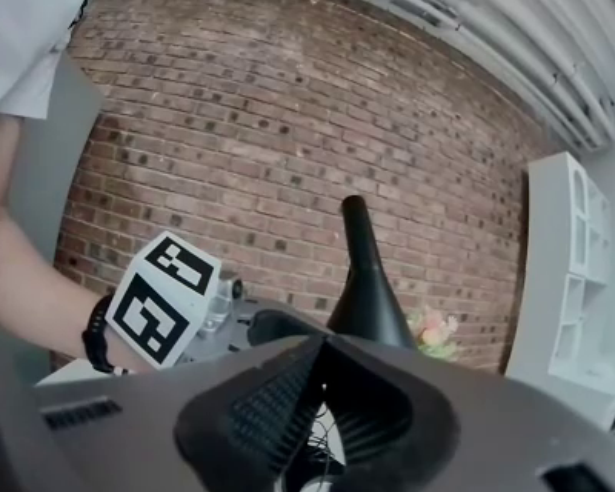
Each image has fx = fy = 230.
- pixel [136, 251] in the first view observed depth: 70.6 cm
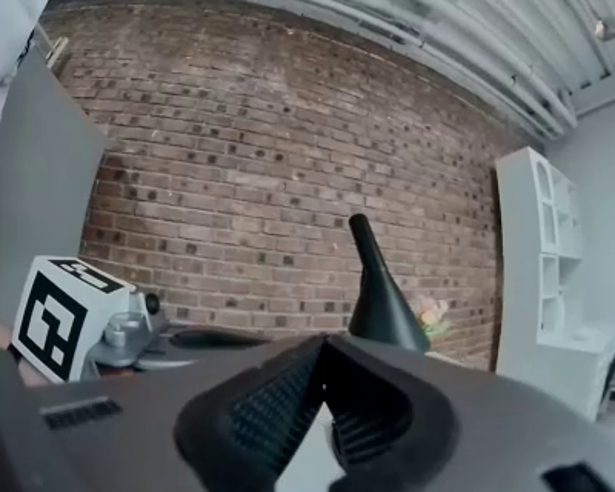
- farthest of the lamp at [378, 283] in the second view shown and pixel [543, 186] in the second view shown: Pixel [543, 186] in the second view shown
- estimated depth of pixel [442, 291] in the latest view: 112.1 cm
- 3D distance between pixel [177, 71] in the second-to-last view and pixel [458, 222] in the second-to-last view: 138.0 cm
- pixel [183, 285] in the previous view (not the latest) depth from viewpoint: 15.3 cm
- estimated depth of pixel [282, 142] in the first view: 78.4 cm
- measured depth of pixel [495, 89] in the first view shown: 102.2 cm
